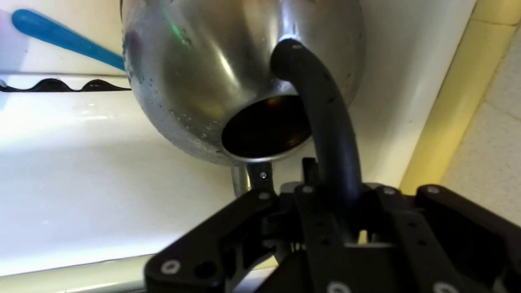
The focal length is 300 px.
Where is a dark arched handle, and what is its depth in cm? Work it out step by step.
Location: (299, 68)
Opposite edges: (288, 39), (357, 203)
Span in pixels = sqrt((357 - 288)^2 + (203 - 39)^2) = 178 px
Actual span: about 8.1 cm
Distance = focal length * actual span / span in pixels = 300 * 8.1 / 178 = 13.7 cm
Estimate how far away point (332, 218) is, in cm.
10.0
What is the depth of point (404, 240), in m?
0.089
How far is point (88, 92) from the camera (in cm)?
31.5
